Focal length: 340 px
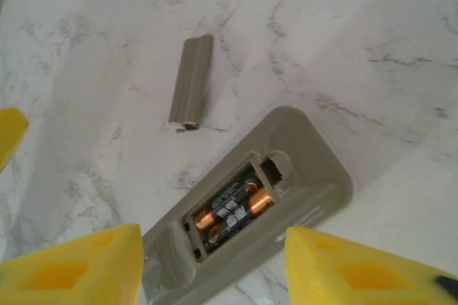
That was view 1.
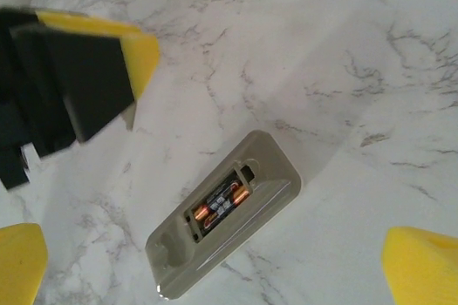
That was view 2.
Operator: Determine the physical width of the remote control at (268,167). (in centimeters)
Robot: It measures about 4.9 cm.
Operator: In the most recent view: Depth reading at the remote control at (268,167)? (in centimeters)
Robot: It's 19.8 cm away.
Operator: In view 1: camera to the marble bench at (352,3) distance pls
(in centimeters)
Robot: The marble bench at (352,3) sits about 14.8 cm away.
